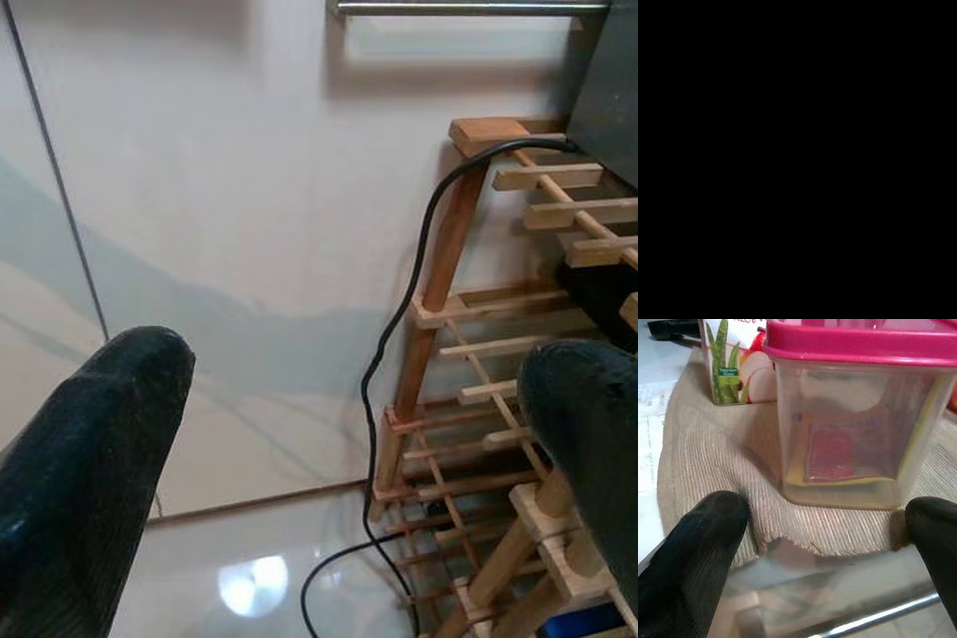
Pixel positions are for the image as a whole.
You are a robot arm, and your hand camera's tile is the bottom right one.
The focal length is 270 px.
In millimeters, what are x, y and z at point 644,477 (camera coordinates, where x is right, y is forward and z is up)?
(-72, 129, 0)

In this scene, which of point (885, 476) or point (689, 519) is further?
point (885, 476)

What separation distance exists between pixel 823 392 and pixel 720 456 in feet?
0.23

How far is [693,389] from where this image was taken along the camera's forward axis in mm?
214

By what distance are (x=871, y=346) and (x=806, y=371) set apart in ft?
0.06

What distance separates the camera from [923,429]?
91mm

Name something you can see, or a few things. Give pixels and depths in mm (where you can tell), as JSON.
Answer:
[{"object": "pink-lidded tub", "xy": [868, 419]}, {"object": "juice carton", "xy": [733, 361], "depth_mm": 169}]

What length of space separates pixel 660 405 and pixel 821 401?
0.496 feet

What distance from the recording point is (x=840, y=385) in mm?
81

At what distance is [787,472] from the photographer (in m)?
0.10

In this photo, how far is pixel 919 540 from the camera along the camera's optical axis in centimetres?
9.1

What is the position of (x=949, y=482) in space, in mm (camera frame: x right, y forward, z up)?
(72, 125, -2)

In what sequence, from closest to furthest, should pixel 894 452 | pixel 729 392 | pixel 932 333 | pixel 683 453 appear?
pixel 932 333, pixel 894 452, pixel 683 453, pixel 729 392

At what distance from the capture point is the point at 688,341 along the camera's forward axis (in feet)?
1.15

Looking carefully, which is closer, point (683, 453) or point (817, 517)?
point (817, 517)

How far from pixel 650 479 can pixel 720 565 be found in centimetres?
7.4

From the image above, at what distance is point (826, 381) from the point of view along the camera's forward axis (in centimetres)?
8.1

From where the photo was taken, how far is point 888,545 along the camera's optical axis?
9.5 cm
